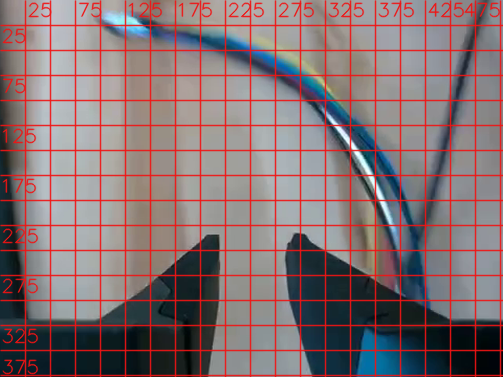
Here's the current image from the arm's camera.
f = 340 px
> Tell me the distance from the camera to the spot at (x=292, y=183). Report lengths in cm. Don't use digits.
Eighteen centimetres.
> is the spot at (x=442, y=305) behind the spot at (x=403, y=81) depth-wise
No.
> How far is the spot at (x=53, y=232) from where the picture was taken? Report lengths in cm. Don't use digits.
Eighteen centimetres.
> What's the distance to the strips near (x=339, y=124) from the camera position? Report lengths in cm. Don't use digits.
Eighteen centimetres.
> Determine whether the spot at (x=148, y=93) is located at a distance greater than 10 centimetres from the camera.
Yes.
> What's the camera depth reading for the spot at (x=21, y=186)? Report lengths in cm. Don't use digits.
Eighteen centimetres.
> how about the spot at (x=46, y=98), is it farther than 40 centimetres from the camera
No.
